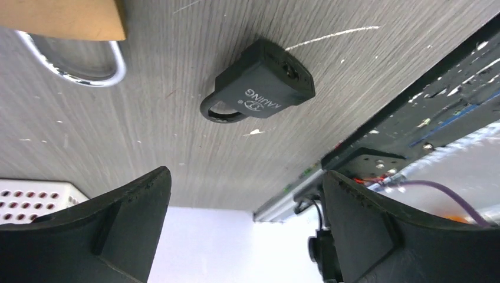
the black padlock width (centimeters) = 4.6
depth reading for the black padlock (centimeters) = 15.6
